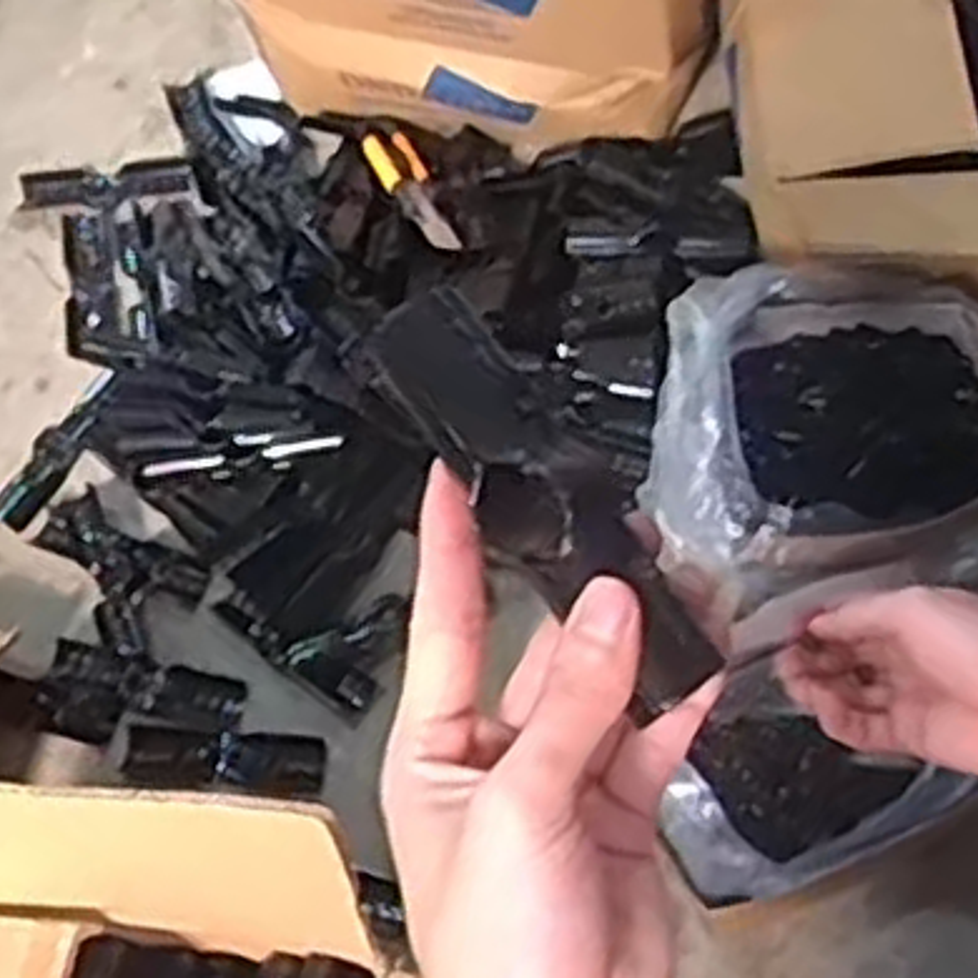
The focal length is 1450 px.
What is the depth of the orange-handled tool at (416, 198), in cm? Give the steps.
Edges: (376, 131), (447, 250)
Actual size across the view ~ 9.9 cm
Size in pixels = sqrt((447 - 376)**2 + (250 - 131)**2) = 139 px
Depth = focal length * actual size / size in pixels = 1450 * 9.9 / 139 = 103.3 cm
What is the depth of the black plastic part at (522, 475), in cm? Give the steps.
Edges: (388, 313), (721, 671)
Actual size across the view ~ 13.2 cm
Size in pixels = sqrt((721 - 388)**2 + (671 - 313)**2) = 489 px
Depth = focal length * actual size / size in pixels = 1450 * 13.2 / 489 = 39.1 cm
